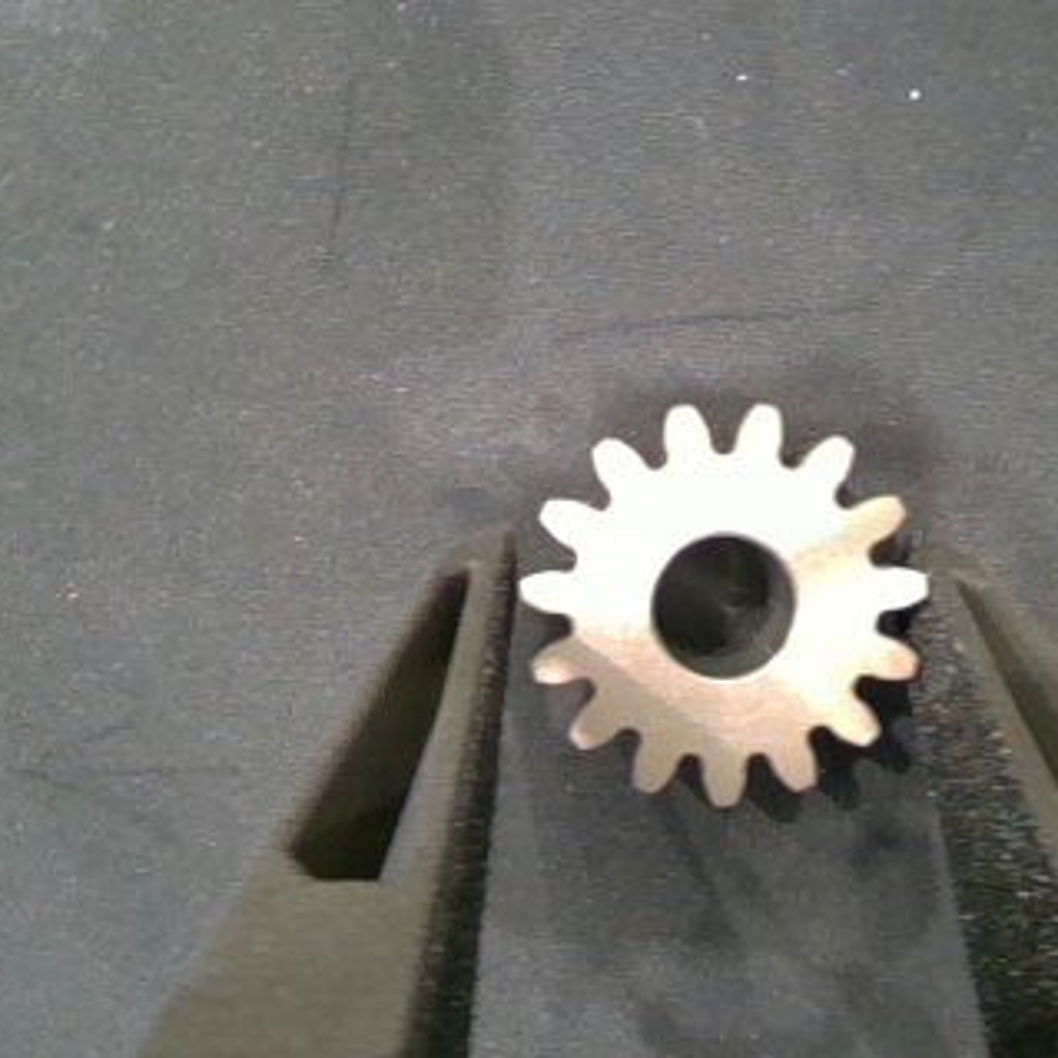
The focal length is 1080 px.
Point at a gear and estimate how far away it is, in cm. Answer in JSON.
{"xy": [721, 598], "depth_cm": 13.3}
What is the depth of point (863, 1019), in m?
0.143
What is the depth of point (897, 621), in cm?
12.2
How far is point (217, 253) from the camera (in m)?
0.131
